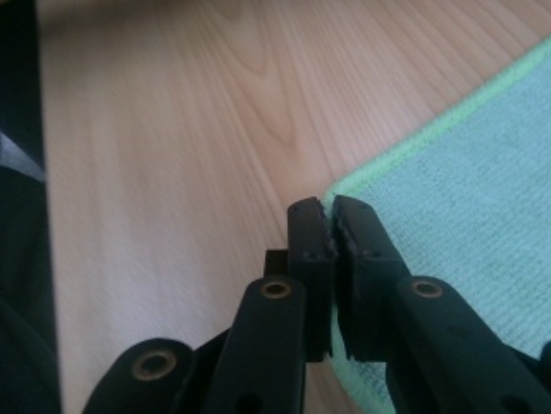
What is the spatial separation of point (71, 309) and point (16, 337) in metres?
0.026

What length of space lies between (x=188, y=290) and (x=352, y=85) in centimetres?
10.0

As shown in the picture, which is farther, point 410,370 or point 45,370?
point 45,370

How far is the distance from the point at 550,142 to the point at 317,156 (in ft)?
0.264

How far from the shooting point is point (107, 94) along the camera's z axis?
17.5cm

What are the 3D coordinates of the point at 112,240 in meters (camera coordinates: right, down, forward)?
(-0.060, 0.012, 0.142)

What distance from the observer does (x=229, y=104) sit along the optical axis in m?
0.158

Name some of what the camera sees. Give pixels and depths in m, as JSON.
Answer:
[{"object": "cloth", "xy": [532, 188], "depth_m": 0.105}]

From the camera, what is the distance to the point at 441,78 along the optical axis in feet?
0.469

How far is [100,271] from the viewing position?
0.138 meters

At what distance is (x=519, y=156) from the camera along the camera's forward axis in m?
0.124

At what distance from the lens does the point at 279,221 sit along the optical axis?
0.433ft

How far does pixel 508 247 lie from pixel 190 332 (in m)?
0.097

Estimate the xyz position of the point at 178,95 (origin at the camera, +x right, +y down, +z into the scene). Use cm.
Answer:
(-4.2, -4.9, 16.6)

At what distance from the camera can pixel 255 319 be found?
62 mm

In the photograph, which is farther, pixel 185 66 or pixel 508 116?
pixel 185 66

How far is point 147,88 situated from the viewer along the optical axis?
0.171m

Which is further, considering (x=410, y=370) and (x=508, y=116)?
(x=508, y=116)
